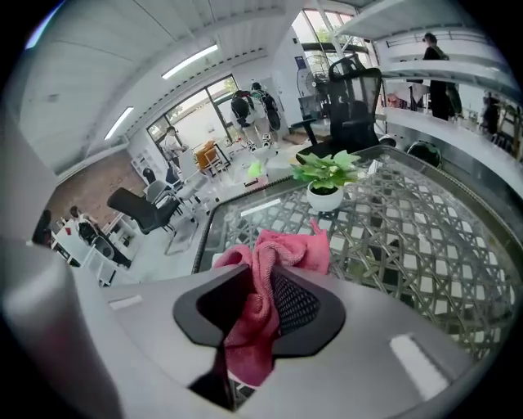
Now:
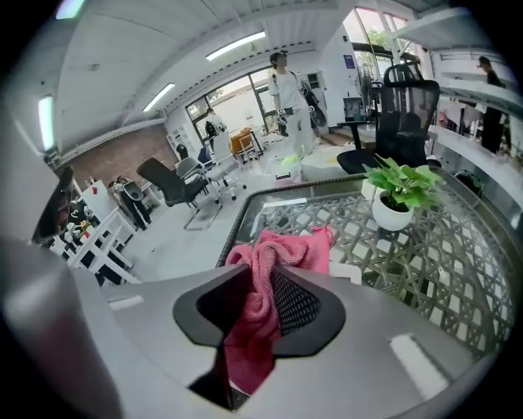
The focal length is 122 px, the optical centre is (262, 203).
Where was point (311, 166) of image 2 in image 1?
[276, 168]
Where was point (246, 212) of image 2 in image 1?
[212, 221]
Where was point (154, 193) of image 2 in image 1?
[128, 224]
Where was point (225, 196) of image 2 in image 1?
[199, 213]
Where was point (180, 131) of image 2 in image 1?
[144, 154]
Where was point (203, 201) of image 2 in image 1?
[179, 222]
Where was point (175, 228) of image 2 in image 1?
[156, 256]
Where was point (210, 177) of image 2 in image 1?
[181, 197]
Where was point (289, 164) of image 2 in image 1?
[256, 170]
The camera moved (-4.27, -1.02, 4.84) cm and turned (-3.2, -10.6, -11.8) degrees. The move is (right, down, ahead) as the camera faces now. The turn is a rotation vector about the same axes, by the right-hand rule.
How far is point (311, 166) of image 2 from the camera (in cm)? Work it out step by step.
In image 1: (276, 168)
Lens distortion: small
Corrected for the turn = (276, 168) rotated by (3.2, 10.6, 11.8) degrees = (308, 165)
Parallax in x = 308 - 311 = -3 px, too small to triangulate
Estimated depth: about 126.6 cm
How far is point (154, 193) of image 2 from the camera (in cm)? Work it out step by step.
In image 1: (128, 224)
Lens distortion: too large to triangulate
Estimated depth: about 290.5 cm
